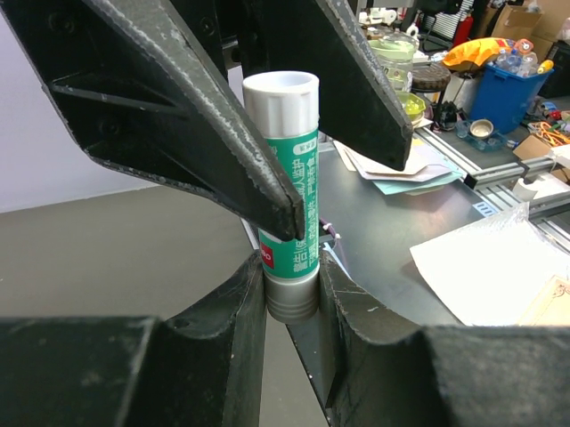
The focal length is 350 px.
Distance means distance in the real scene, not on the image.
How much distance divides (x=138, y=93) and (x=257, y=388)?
9.3 centimetres

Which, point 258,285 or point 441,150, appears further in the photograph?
point 441,150

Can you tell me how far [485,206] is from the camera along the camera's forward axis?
2.379 feet

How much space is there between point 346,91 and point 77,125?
3.23 inches

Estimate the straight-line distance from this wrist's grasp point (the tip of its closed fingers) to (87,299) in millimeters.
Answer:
482

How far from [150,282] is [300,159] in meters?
0.52

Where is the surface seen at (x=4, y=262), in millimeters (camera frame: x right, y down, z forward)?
(-456, 78, 551)

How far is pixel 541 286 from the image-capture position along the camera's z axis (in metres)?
0.56

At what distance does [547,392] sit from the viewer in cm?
3.0

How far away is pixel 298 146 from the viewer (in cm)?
8.6

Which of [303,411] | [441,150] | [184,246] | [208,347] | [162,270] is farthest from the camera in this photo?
[441,150]

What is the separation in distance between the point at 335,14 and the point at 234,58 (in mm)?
57

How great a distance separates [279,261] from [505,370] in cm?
8.0

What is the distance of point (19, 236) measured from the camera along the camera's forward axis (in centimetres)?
59.5

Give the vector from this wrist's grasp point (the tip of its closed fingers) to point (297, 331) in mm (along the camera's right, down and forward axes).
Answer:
(11, 148, 344)

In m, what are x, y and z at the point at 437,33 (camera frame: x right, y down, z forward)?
(1.818, -2.218, 4.224)

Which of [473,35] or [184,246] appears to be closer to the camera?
[184,246]

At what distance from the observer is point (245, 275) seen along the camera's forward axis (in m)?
0.11

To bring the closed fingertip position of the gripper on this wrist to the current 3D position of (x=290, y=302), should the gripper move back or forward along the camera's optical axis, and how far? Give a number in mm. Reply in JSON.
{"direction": "back", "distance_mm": 34}

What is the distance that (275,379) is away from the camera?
44.3 cm

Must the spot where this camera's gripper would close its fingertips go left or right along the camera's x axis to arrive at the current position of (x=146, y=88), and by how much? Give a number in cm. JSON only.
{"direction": "left", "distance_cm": 3.5}

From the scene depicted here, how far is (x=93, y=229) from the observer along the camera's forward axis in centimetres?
61.9

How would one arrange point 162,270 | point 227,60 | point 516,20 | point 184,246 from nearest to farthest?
1. point 227,60
2. point 162,270
3. point 184,246
4. point 516,20

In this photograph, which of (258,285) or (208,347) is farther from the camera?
(258,285)

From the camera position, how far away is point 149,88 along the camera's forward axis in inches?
3.24

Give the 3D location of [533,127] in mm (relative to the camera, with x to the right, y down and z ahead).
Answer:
(1848, -656, 2610)

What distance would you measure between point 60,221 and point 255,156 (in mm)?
691
